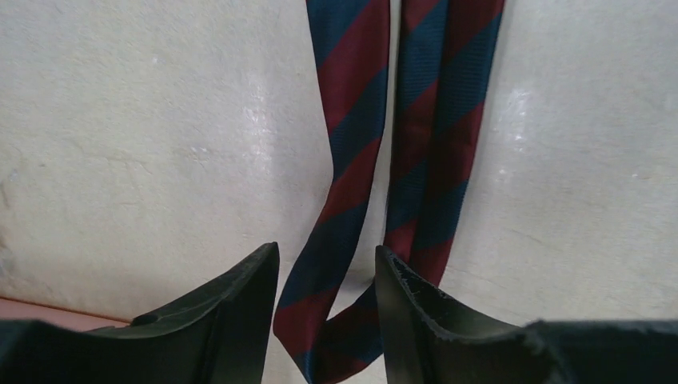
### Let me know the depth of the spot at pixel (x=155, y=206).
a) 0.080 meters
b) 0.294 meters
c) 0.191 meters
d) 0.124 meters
c)

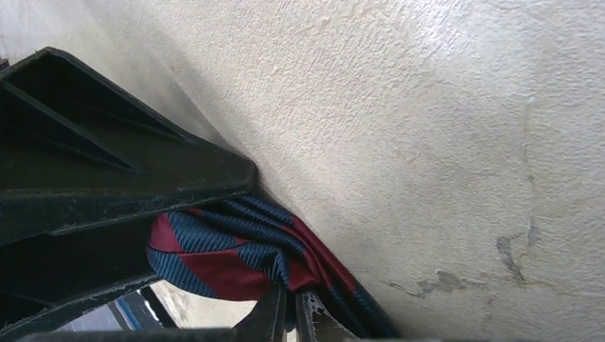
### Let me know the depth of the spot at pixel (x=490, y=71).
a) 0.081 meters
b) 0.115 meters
a)

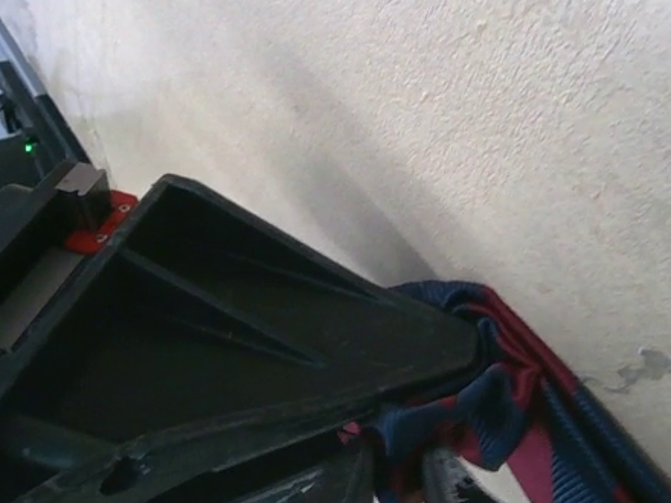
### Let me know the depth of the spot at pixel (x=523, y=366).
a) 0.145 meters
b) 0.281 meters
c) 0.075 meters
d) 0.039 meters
a)

